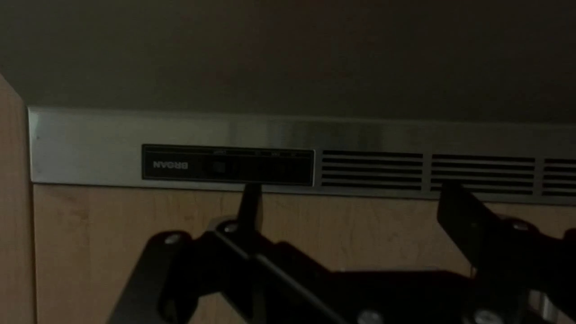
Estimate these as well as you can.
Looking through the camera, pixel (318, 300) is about 2.9 in away.
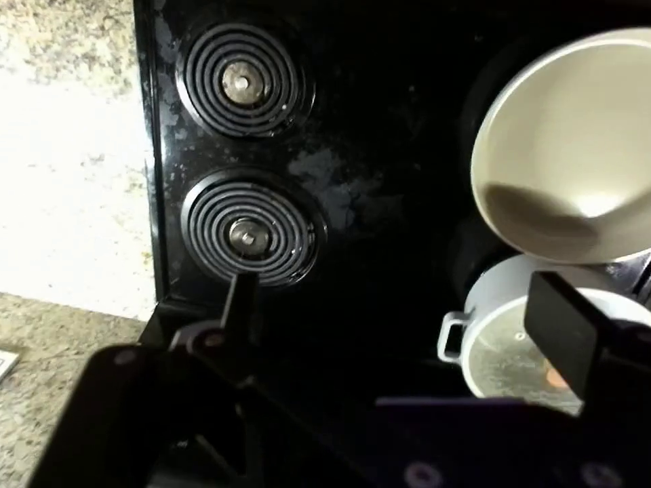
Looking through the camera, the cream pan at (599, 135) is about 24.7 in away.
